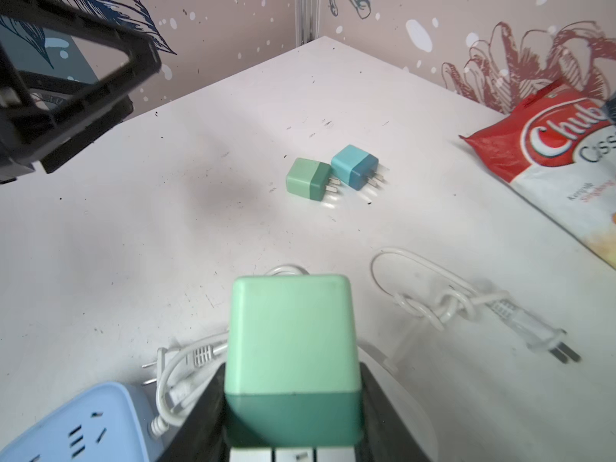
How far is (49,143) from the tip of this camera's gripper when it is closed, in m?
0.130

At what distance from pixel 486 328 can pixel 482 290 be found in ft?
0.116

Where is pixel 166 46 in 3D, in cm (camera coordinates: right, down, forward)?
(-26.1, -32.0, 45.8)

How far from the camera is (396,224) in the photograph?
0.990 ft

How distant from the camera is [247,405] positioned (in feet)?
0.240

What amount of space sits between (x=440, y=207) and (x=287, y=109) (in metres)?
0.276

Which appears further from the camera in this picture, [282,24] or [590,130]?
[282,24]

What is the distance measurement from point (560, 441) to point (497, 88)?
0.443m

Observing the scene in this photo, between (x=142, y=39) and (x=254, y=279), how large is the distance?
0.439 ft

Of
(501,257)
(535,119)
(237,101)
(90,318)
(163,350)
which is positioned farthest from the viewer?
(237,101)

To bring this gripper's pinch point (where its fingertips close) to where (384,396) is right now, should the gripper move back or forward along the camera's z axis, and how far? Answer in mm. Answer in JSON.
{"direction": "back", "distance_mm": 17}

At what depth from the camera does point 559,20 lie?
35.0 centimetres

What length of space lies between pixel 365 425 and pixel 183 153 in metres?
0.388

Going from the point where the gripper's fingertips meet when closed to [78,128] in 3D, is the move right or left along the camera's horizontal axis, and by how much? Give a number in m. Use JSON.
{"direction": "left", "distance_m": 0.098}

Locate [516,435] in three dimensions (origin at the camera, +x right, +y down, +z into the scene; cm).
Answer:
(15.1, 13.9, 20.0)

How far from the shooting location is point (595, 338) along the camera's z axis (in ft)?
0.781

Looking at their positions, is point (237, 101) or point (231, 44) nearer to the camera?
point (237, 101)

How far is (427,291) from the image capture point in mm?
259

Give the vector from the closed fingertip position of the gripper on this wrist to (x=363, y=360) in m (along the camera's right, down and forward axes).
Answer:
(0.052, 0.052, 0.127)

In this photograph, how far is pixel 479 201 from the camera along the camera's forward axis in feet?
1.054

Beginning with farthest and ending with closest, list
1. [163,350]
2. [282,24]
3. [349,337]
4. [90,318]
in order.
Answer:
[282,24], [90,318], [163,350], [349,337]

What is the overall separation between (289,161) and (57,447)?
32.8 centimetres

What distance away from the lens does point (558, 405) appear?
8.27 inches

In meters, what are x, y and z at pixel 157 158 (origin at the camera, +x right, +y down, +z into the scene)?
(-0.220, -0.099, 0.363)

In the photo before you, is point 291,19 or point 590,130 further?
point 291,19

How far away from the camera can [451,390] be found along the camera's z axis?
0.214 metres

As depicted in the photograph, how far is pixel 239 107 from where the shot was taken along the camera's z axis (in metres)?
0.433
